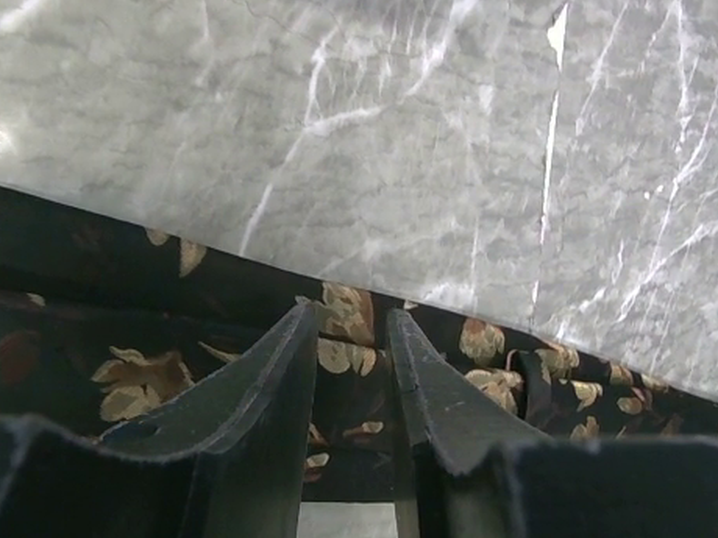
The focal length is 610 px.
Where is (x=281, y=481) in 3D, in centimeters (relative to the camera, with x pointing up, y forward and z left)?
(-3.7, 10.9, 1.4)

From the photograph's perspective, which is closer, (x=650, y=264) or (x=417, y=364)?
(x=417, y=364)

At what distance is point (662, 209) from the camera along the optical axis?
0.29m

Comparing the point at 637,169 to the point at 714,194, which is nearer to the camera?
the point at 637,169

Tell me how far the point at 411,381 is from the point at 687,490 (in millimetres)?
67

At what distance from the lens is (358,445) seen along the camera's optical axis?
0.20 m

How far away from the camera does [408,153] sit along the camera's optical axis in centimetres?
21.0

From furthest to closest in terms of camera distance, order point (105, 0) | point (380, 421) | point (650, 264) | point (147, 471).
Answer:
point (650, 264) > point (380, 421) > point (105, 0) > point (147, 471)

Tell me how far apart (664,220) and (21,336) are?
0.27 metres

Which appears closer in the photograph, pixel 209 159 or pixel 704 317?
pixel 209 159

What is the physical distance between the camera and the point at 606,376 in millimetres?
262

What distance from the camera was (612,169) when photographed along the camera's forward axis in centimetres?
26.9

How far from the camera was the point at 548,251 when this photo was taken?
0.824 feet

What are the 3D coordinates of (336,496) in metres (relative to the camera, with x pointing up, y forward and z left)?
(-0.074, 0.202, 0.007)

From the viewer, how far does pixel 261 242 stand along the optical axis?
186mm

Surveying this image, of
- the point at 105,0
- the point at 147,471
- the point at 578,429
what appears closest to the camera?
the point at 147,471

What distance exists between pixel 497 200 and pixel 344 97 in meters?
0.07

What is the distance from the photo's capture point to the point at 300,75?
187 millimetres

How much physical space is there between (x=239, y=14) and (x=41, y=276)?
0.298 feet

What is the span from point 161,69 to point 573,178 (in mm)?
171

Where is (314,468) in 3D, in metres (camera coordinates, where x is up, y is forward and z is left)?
(-0.062, 0.193, 0.014)

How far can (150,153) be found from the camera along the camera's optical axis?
0.17 m

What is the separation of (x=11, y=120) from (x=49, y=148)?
0.41 inches
